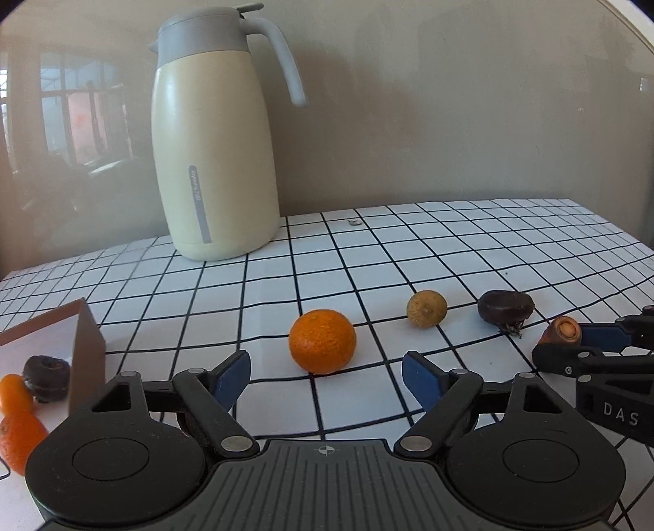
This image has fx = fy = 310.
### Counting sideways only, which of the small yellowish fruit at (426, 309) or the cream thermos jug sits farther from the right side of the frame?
the cream thermos jug

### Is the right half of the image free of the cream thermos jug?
yes

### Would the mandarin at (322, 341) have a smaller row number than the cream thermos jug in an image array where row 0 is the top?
no

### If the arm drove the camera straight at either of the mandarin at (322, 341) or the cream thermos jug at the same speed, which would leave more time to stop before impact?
the cream thermos jug

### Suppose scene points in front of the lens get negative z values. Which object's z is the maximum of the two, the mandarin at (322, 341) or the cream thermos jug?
the mandarin

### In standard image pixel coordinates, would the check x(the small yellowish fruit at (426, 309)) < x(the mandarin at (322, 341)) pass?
no

